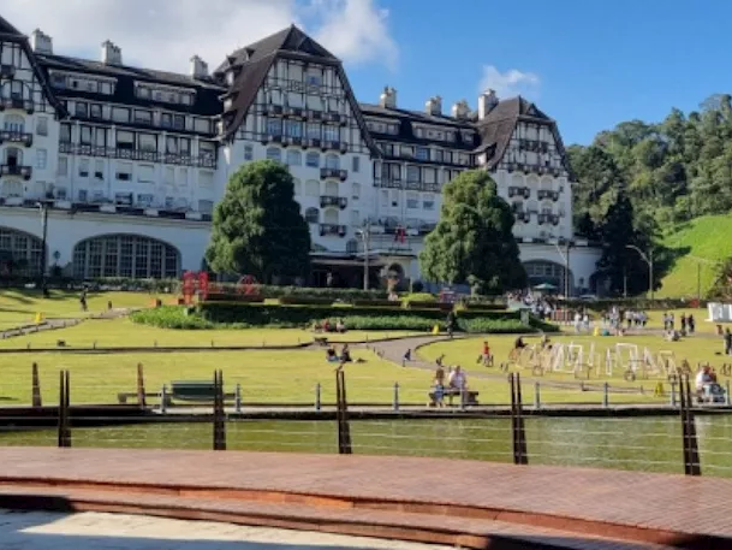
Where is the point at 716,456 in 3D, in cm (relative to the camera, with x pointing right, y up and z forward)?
(600, -312, 1669)

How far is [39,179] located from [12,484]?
7371 cm

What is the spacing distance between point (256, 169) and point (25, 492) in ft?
209

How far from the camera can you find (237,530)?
27.5 feet

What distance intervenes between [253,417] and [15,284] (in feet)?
156

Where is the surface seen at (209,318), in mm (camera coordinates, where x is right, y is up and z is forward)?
(-7340, -2068, 49538)

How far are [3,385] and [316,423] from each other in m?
9.77

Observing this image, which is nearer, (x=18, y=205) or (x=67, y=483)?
(x=67, y=483)

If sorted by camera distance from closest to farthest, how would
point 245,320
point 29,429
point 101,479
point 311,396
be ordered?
1. point 101,479
2. point 29,429
3. point 311,396
4. point 245,320

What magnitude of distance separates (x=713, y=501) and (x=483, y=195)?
67.8 metres

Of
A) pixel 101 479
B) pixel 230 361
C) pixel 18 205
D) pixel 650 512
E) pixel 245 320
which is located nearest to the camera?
pixel 650 512

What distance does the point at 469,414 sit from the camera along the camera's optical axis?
21.2 metres

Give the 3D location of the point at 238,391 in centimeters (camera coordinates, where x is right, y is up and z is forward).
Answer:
(-276, -257, 2282)

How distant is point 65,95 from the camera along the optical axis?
273 ft

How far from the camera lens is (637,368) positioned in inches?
1365

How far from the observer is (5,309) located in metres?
56.6

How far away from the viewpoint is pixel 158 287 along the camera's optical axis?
2800 inches

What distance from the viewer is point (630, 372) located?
33.4 m

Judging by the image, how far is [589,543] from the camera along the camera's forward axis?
7006mm

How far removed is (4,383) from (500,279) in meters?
49.6

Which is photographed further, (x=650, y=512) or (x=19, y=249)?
(x=19, y=249)

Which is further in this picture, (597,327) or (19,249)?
(19,249)

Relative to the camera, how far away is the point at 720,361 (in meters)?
37.9
